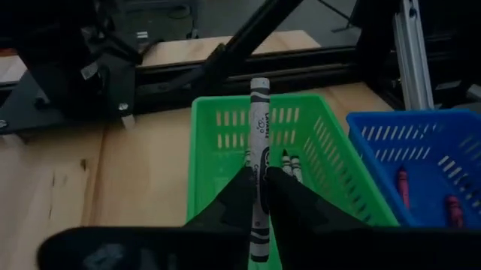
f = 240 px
Question: Given the gripper's current pointing direction, how far ahead of the fingertips is the small blue tray @ (421, 150) (cm)?
Answer: 10

Question: Exercise: find the lateral displacement from the fingertips to the small blue tray @ (421, 150). Give it in cm. Positive means right.
Answer: +15

Question: Measured only along the gripper's pointing direction, how far away from the fingertips is the green tray @ (225, 128) (cm)?
Answer: 11

Question: Identify whether the end effector should move up or down in the wrist image to point at the silver-grey crayon @ (258, 128).
Answer: up

